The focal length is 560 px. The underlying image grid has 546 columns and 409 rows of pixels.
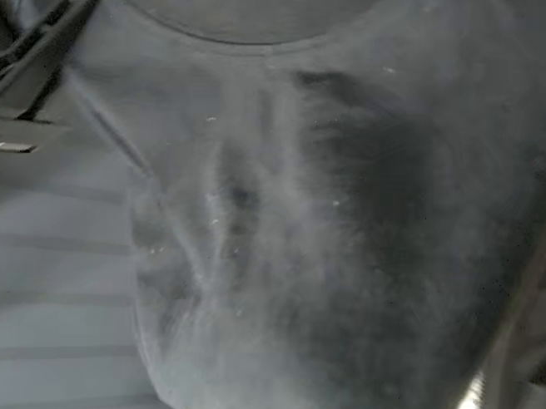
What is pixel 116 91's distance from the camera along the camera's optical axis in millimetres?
215

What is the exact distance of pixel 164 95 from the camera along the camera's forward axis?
20.1cm

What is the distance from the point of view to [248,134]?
0.554 feet

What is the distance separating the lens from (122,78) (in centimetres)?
21.5

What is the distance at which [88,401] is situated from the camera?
0.726 meters

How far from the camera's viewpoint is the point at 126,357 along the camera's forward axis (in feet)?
2.443

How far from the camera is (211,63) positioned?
0.188m

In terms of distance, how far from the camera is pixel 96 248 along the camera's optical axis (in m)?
0.713

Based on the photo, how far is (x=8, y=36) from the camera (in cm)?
23.6

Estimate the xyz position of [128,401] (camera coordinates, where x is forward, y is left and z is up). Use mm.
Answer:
(752, 165, -220)

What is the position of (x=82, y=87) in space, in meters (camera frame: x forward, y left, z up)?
(0.224, 0.069, 0.042)
